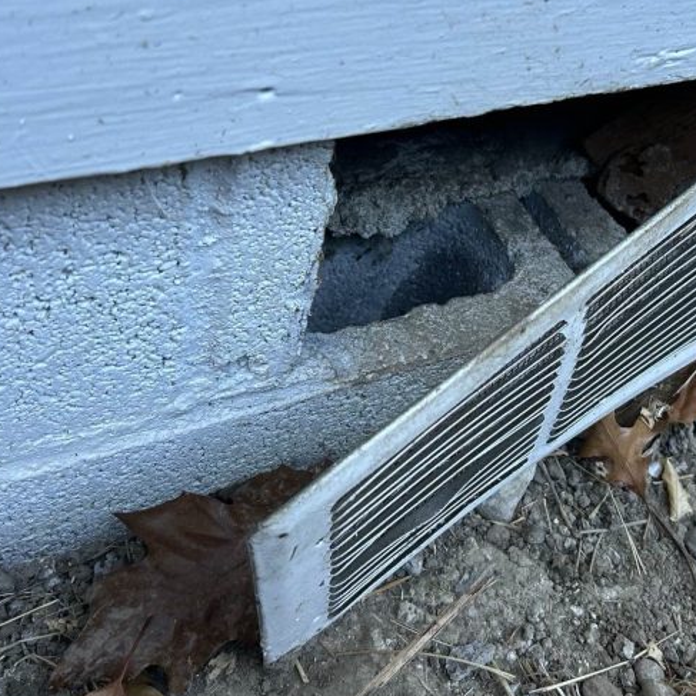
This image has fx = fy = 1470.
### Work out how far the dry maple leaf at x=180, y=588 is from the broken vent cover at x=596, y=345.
~0.196 meters

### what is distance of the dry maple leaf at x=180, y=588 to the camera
Somewhere near 0.599 meters.

